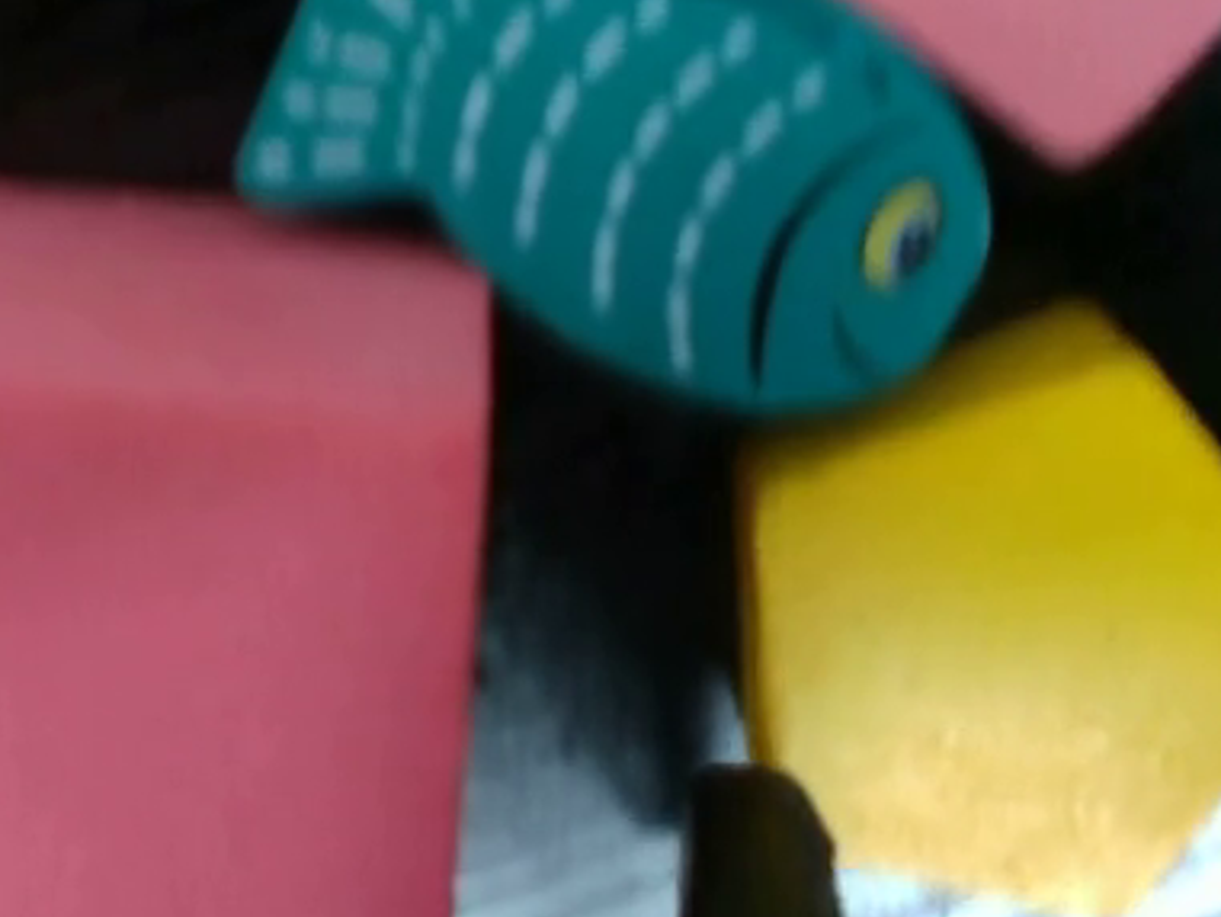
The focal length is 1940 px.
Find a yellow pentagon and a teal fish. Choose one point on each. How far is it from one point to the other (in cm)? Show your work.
Yellow pentagon: pixel (1033, 630), depth ≈ 11.5 cm
Teal fish: pixel (690, 165), depth ≈ 10.6 cm
Gap across the image ≈ 3.4 cm
Depth gap = 11.5 − 10.6 = 0.9 cm
Distance = √(gap across the image² + depth gap²) = √(3.4² + 0.9²) = 3.5 cm
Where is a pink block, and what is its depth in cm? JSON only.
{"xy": [72, 501], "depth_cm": 9.1}
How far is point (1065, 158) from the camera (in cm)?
11.1
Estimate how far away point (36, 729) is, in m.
0.09
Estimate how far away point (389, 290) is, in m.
0.10
